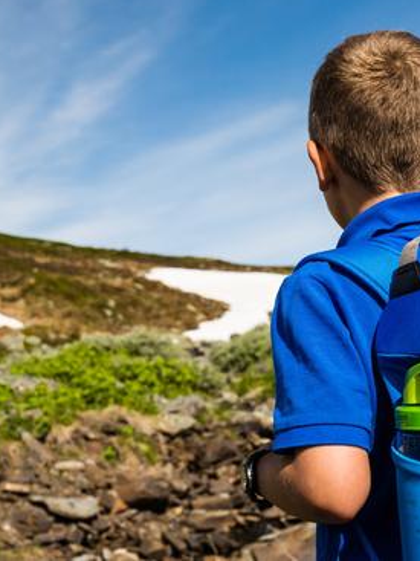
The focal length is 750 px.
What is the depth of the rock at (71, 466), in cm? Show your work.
Edge pixels: (53, 465), (86, 465)
Physical span ≈ 36.1 cm
Span in pixels = 86 - 53 = 33 px
Distance = focal length * physical span / span in pixels = 750 * 36.1 / 33 = 820.5 cm
